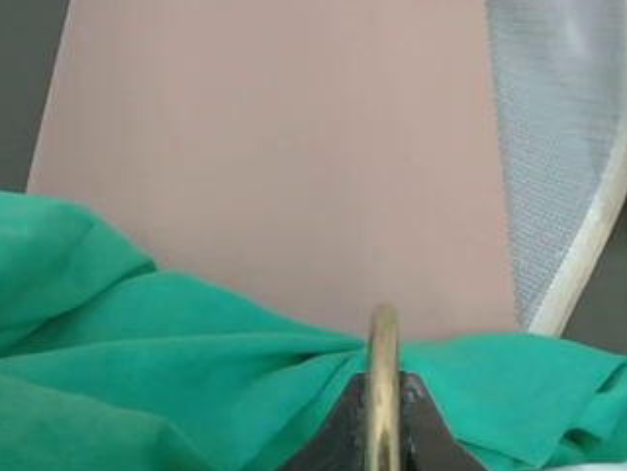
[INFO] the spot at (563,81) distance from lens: 0.42 metres
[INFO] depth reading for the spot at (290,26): 0.44 metres
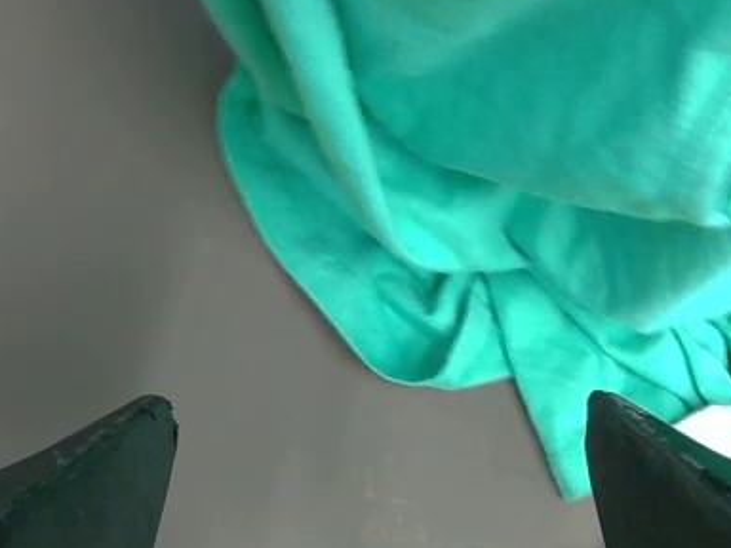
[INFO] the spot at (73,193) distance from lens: 0.27 metres
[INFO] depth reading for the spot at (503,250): 0.27 metres
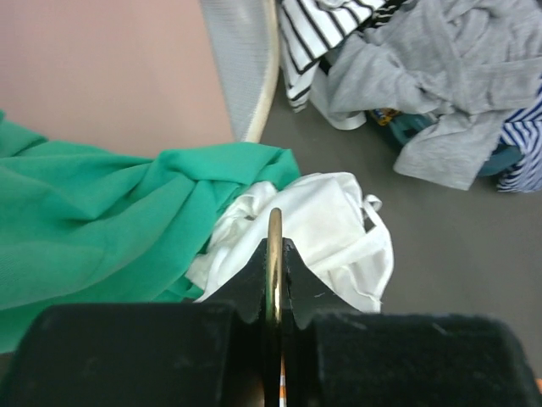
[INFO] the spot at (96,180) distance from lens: 0.23 metres
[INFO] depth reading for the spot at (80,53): 0.34 metres
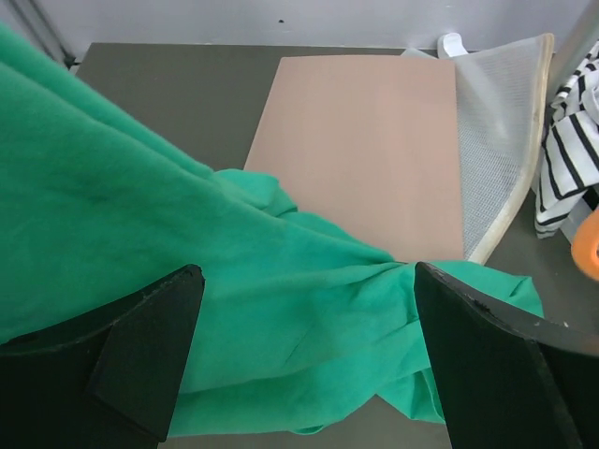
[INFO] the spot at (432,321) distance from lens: 0.13 metres
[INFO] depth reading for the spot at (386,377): 0.27 metres
